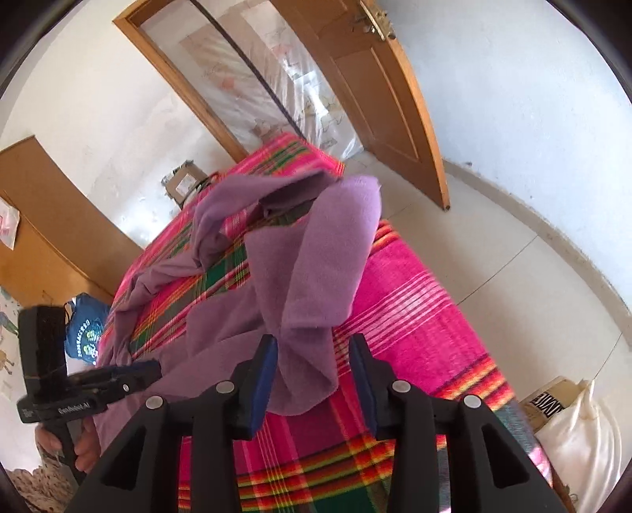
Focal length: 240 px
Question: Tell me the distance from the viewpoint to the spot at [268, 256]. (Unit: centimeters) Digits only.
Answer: 18

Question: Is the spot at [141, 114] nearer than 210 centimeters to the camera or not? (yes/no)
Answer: yes

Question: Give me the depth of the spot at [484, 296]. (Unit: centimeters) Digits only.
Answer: 73

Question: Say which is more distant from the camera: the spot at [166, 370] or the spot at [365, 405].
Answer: spot at [166, 370]

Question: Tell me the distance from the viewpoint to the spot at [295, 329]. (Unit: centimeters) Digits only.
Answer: 14

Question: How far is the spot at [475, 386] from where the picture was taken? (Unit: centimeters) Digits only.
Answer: 10

